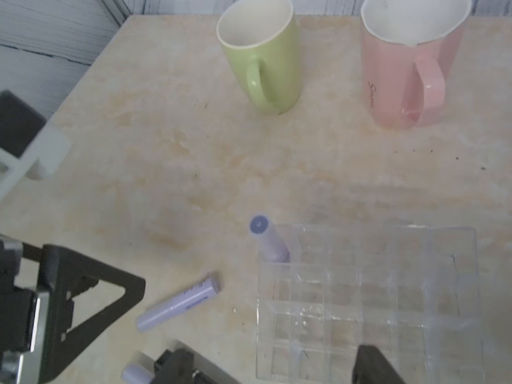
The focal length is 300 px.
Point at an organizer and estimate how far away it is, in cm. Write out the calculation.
Pixel: (368, 299)
Endpoints: (256, 314), (479, 318)
Apparent size = √((479 − 256)² + (318 − 314)²) = 223 px
True size ≈ 17.6 cm
Distance from the camera = focal length × true size / apparent size = 300 × 17.6 / 223 = 23.7 cm
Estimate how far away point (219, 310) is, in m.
0.280
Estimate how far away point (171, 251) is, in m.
0.321
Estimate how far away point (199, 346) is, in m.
0.270
